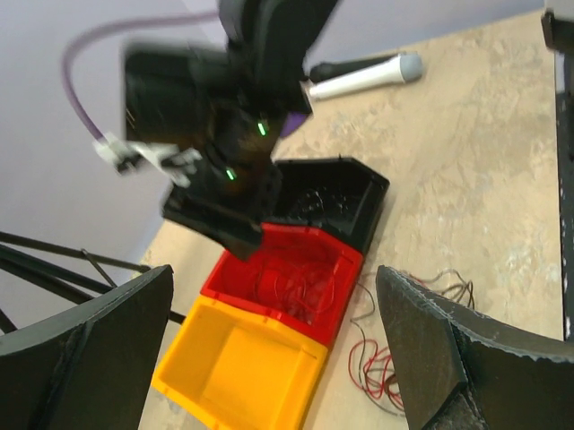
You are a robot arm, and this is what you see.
Measured only along the gripper's pointing direction, how far away from the fingertips is the black bin at (332, 194) (inches)? Leave out the unit.
Answer:
12.5
Left/right offset of the yellow bin at (239, 369) with respect to the end effector (inches)?
Answer:
left 2.4
What distance along the pointing axis separates the jaws from the yellow bin at (239, 369) (inches)? Leave out the unit.
Answer:
3.0
